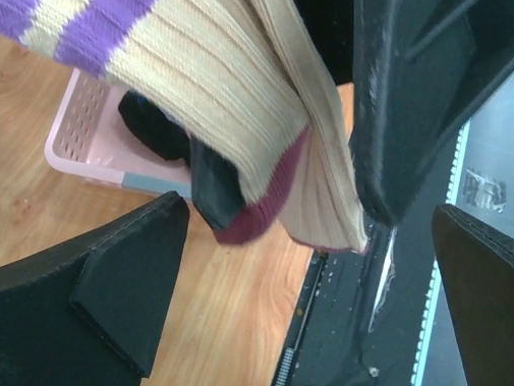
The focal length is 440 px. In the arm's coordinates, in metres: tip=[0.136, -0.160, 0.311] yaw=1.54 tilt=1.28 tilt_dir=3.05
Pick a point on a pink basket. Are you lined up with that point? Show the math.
Pink basket: at (95, 151)
Going straight down, the gripper lands at: (305, 207)
Offset right in the picture ~ -0.151 m
Offset up in the picture ~ 0.124 m
Picture right, in the arm's axes = (cos(yaw), sin(yaw)) = (cos(1.54), sin(1.54)) = (0.031, 1.000)
Picture up, in the arm's axes = (-sin(yaw), cos(yaw)) = (-1.000, 0.031)
Move = offset right * picture right + offset up * picture up = -0.151 * (0.031, 1.000) + 0.124 * (-1.000, 0.031) = (-0.129, -0.147) m
New position = tip + move = (0.136, -0.160) + (-0.129, -0.147) = (0.007, -0.307) m
Distance to move = sqrt((-0.129)**2 + (-0.147)**2) = 0.196 m
Lined up (within 0.02 m)? 0.196 >= 0.02, so no
